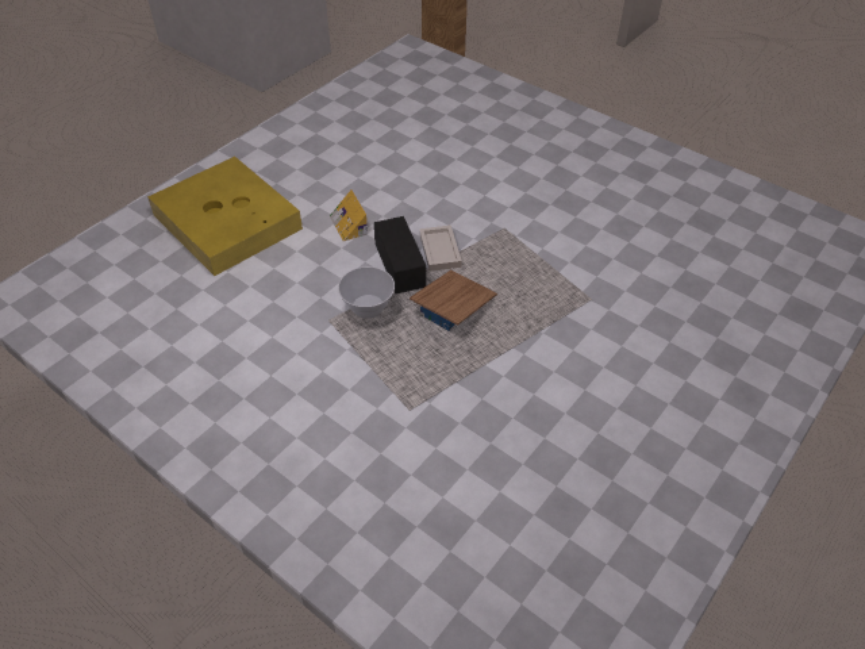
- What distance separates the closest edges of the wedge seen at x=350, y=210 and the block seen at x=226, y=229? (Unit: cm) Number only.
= 5
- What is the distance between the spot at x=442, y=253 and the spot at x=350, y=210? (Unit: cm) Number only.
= 17
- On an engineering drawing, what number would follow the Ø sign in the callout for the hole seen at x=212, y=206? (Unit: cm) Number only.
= 3
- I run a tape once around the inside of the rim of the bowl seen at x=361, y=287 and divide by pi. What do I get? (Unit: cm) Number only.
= 8
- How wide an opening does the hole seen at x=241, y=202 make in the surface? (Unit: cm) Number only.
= 3
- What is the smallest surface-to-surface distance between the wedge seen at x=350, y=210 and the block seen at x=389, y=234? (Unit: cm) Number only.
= 3
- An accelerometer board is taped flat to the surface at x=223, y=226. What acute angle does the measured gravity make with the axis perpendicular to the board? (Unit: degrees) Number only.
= 0
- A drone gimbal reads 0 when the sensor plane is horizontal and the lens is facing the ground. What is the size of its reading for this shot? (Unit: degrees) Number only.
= 42
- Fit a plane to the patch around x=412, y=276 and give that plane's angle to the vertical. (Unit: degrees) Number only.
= 1
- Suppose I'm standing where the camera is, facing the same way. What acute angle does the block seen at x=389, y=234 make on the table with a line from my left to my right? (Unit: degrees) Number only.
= 72
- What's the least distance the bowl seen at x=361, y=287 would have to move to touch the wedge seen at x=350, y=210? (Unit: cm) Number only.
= 12
